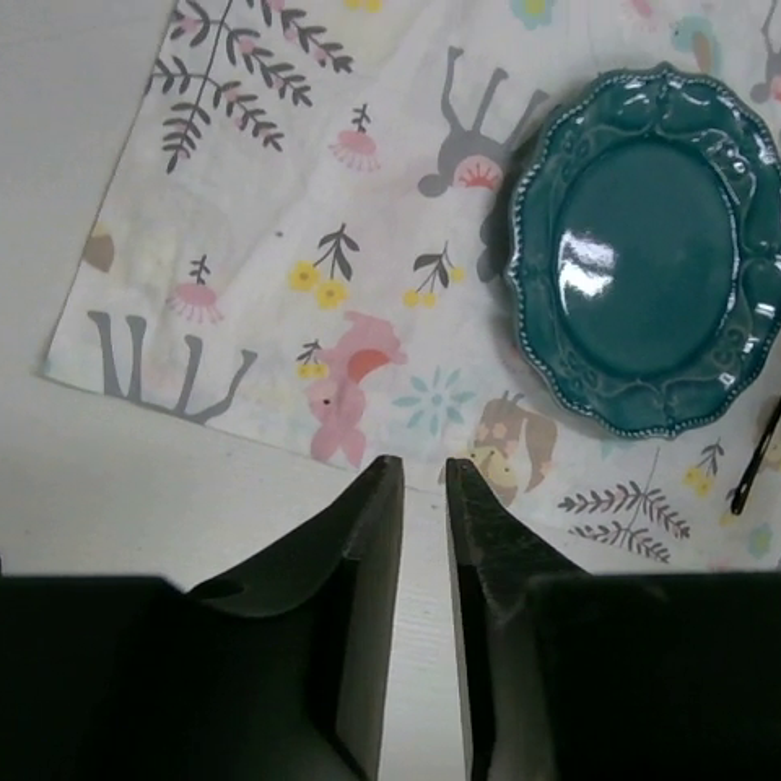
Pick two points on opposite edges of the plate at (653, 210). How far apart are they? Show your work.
Physical size: about 20.0 cm
Edges: (638, 436), (666, 64)
Size in pixels = sqrt((666 - 638)^2 + (436 - 64)^2) = 373 px
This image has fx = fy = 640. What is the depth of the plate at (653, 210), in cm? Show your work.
Depth = focal length * physical size / size in pixels = 640 * 20.0 / 373 = 34.3 cm
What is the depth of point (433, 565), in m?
0.35
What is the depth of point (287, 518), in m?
0.31
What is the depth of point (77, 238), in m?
0.26
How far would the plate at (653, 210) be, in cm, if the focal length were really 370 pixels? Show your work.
Depth = focal length * physical size / size in pixels = 370 * 20.0 / 373 = 19.8 cm
